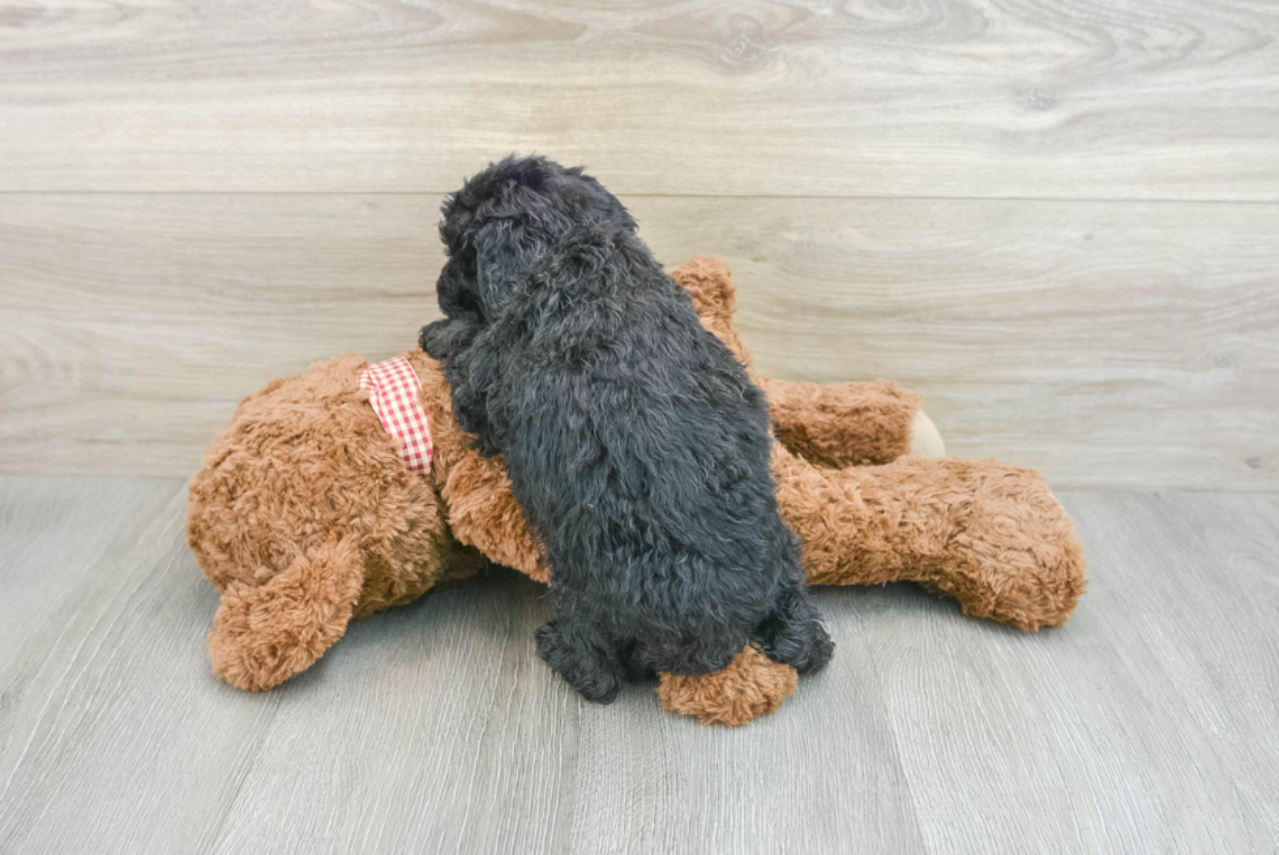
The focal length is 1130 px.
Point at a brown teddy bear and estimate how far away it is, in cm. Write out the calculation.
Location: (441, 518)
Opposite edges: (187, 525), (1068, 518)
Size in the image = sqrt((1068 - 187)^2 + (525 - 518)^2) = 881 px
Actual size ≈ 46.0 cm
Depth = focal length * actual size / size in the image = 1130 * 46.0 / 881 = 59.0 cm
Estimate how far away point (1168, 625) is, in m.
0.629
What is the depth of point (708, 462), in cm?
50.5
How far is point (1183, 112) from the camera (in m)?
0.658
